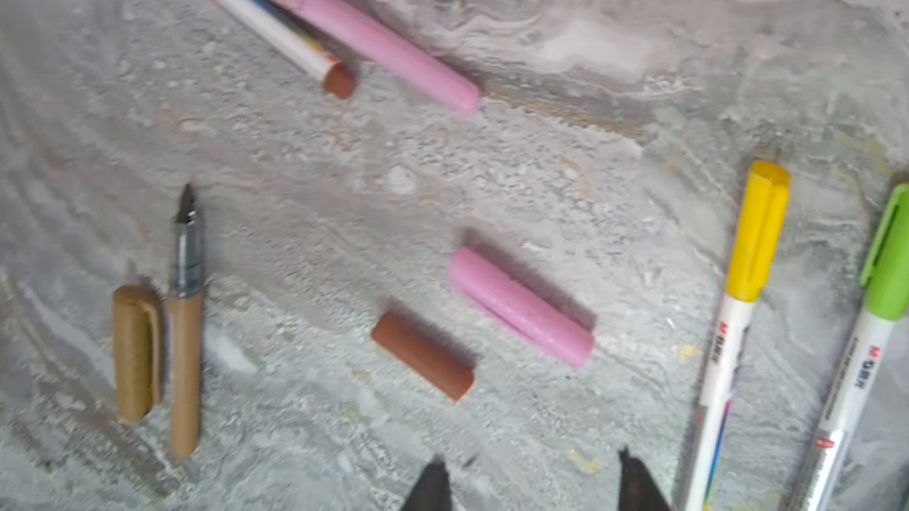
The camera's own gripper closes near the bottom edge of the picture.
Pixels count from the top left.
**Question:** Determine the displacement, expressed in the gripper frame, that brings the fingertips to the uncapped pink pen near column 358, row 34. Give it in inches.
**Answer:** Go 2.1 inches left, 2.0 inches up and 4.4 inches forward.

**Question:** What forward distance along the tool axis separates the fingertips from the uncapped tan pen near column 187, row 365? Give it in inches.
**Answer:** Something like 4.2 inches.

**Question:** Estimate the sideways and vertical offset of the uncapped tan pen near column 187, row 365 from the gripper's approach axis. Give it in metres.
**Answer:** The in-plane displacement from the gripper axis to the uncapped tan pen near column 187, row 365 amounts to 0.141 metres left and 0.075 metres down.

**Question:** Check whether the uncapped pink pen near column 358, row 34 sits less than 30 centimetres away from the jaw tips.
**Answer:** yes

